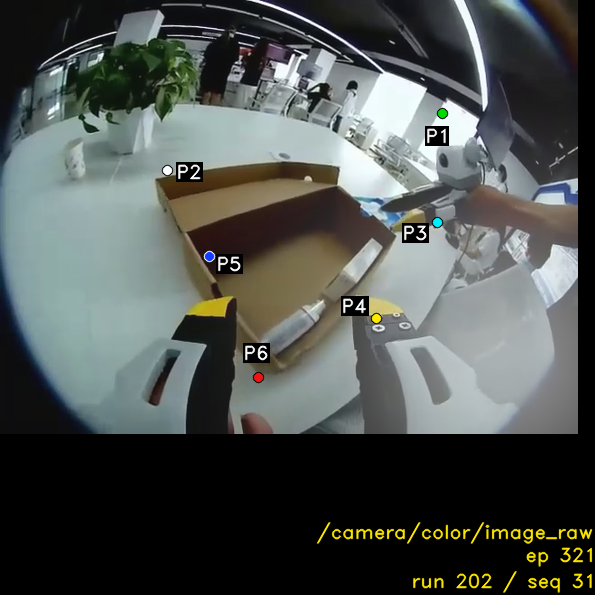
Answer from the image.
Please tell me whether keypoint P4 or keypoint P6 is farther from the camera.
Probably keypoint P6.
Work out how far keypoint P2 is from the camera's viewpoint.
Estimated at 34.9 centimetres.
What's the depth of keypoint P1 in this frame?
320.6 centimetres, roughly.
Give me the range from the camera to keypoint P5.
I'd estimate 21.6 centimetres.
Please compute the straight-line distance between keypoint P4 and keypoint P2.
Straight line: 45.2 centimetres.
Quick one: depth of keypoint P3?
21.3 centimetres, roughly.
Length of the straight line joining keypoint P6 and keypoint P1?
About 555.5 centimetres apart.
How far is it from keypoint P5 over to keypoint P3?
The distance is about 30.8 centimetres.
